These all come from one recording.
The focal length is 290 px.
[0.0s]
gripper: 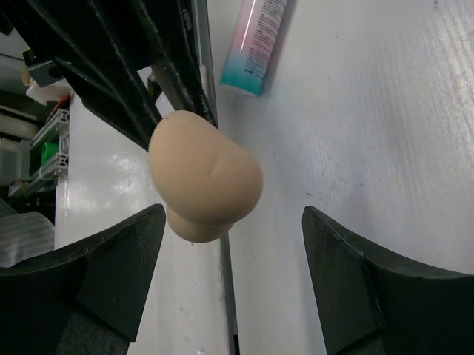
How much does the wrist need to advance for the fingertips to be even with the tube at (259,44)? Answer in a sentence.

The forward offset of the tube at (259,44) from the gripper's fingertips along the gripper's axis is 0.207 metres.

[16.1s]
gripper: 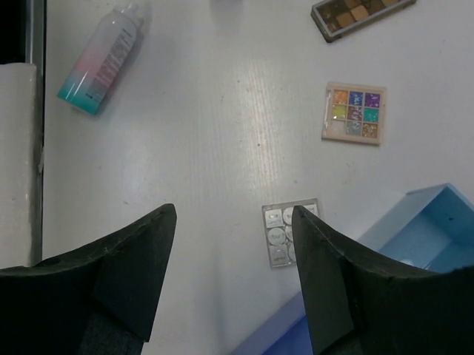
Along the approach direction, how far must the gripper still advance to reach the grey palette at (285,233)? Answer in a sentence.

Measured along the approach axis, the fingertips are short of the grey palette at (285,233) by 0.085 metres.

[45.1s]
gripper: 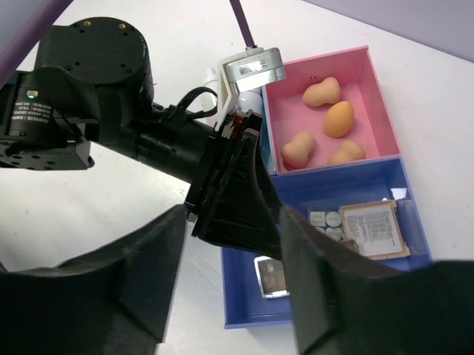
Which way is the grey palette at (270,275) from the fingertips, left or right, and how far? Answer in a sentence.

The left-right offset of the grey palette at (270,275) with respect to the end effector is 0.041 metres right.

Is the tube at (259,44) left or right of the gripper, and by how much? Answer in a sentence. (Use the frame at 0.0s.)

The sideways correction needed to align the end effector with the tube at (259,44) is 0.020 metres right.

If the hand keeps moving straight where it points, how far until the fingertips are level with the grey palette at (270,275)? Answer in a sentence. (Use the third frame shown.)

Along the tool axis, the grey palette at (270,275) sits beyond the tool tip by 0.061 metres.

